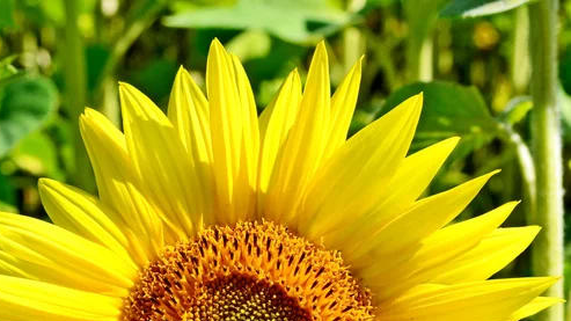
measured distance the green leaf at 448,115 to the point at 163,155 (centimetres):
12
estimated depth of the green leaf at 448,115 (centimetres):
58
the point at 410,263 ↔ the point at 189,316 distance (centimetres):
8
